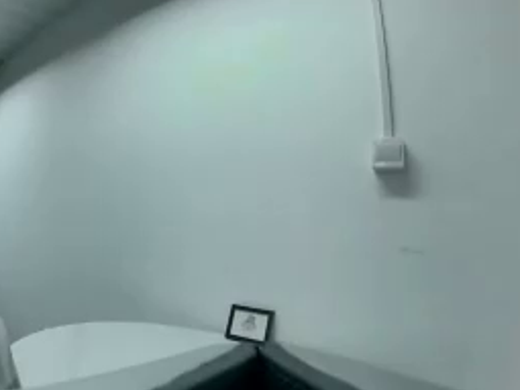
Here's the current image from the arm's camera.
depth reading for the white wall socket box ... 79.2 cm
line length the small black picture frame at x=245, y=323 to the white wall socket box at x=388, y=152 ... 67.5 cm
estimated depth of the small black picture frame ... 94.0 cm
